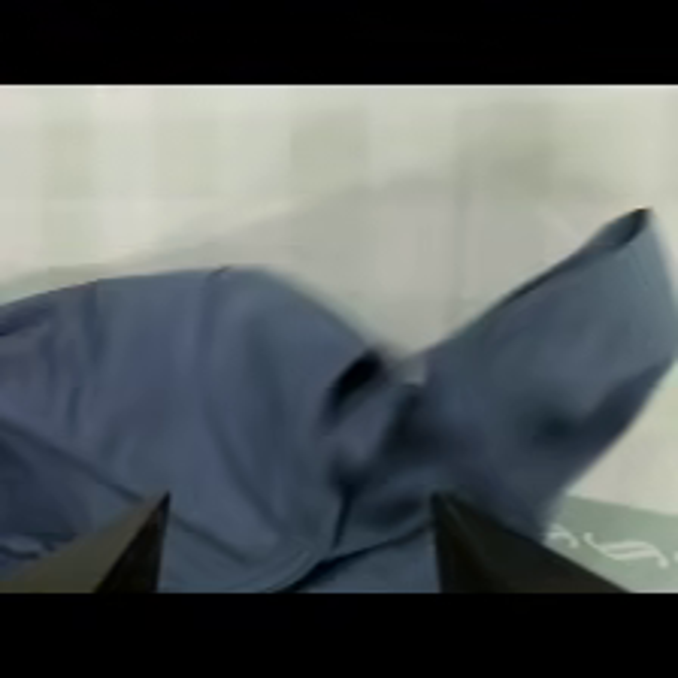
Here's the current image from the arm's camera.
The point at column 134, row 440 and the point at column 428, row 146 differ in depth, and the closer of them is the point at column 428, row 146.
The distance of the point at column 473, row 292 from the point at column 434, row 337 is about 28 millimeters.
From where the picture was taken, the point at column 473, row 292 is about 318 millimeters away.
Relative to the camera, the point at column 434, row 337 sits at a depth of 328 millimeters.
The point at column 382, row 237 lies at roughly 327 millimeters from the camera.
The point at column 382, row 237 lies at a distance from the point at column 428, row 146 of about 45 millimeters.
